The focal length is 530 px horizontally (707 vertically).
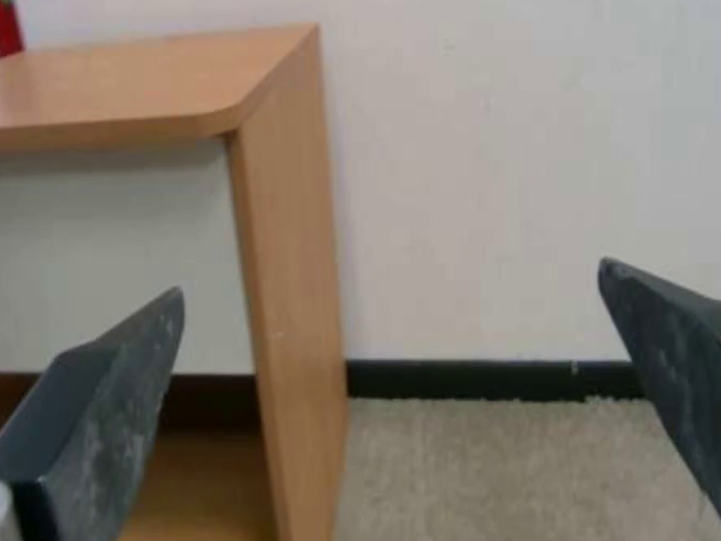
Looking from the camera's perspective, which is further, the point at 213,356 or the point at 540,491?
the point at 540,491

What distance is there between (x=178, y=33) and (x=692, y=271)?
0.75 meters

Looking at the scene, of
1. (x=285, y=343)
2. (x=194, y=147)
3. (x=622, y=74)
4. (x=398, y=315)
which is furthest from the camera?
(x=398, y=315)

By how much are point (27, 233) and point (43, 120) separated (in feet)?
0.28

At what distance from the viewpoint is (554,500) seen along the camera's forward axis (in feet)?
2.35

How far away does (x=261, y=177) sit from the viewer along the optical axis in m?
0.40

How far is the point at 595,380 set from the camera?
2.716 feet

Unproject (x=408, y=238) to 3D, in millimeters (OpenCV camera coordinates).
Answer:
(70, -35, 761)

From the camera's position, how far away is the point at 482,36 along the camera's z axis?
0.66m

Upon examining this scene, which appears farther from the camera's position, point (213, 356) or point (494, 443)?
point (494, 443)

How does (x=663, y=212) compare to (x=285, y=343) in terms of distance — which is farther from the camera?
(x=663, y=212)

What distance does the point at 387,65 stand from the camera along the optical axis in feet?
2.22

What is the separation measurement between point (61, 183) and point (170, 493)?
0.36 m

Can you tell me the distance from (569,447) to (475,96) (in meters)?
0.41

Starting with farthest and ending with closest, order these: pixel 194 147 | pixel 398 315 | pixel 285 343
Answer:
pixel 398 315, pixel 285 343, pixel 194 147

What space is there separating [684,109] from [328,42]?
462mm

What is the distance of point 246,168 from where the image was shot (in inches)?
14.25

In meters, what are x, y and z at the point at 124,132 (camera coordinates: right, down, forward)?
(-0.155, -0.069, 0.340)

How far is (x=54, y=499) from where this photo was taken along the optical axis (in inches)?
2.95

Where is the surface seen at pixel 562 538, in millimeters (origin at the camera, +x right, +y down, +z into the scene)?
(253, 252, 674)

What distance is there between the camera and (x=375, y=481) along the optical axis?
0.75m

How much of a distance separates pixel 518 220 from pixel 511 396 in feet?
0.75

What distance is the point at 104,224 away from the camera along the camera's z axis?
39.3cm
